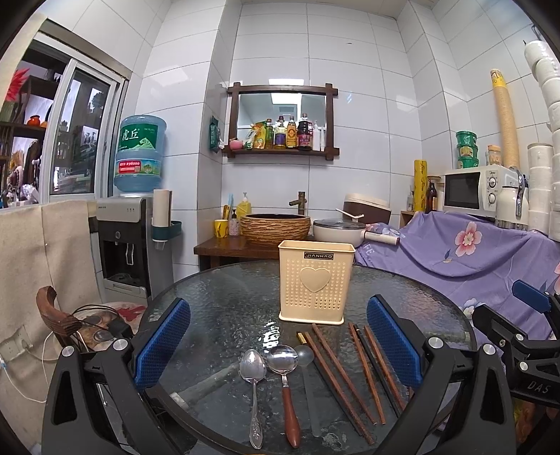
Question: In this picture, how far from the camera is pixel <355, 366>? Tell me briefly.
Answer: It's about 272 mm away.

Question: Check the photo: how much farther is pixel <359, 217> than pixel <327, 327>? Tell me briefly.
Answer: Roughly 702 mm.

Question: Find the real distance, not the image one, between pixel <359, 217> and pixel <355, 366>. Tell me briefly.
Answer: It comes to 910 mm.

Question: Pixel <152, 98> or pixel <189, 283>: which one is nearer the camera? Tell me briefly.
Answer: Pixel <189, 283> is nearer.

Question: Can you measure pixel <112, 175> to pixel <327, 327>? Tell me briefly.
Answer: Around 1253 mm, point to point.

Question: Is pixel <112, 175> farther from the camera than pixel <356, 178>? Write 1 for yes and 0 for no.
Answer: 0

